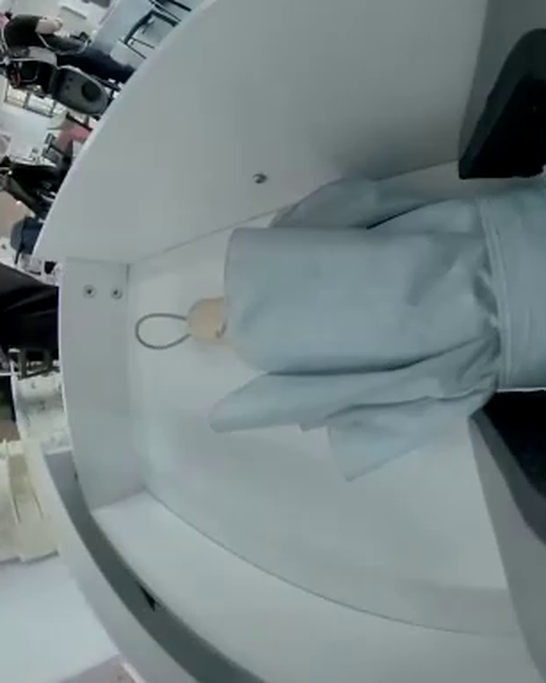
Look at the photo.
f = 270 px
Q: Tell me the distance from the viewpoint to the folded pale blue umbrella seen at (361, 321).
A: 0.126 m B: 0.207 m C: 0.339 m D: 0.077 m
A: D
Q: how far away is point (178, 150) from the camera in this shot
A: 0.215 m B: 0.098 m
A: B
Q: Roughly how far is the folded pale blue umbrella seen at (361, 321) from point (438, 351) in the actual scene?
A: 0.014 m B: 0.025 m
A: B
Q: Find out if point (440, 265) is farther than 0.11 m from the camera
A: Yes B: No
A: B
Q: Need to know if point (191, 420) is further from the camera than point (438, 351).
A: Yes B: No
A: A
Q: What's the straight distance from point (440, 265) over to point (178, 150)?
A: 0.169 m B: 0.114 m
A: B
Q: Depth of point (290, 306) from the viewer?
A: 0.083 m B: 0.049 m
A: A
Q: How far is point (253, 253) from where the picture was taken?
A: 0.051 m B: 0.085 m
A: B
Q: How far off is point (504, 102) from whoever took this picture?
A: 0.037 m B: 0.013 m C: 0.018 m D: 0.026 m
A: A
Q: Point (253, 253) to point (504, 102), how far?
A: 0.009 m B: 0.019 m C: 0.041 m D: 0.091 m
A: D
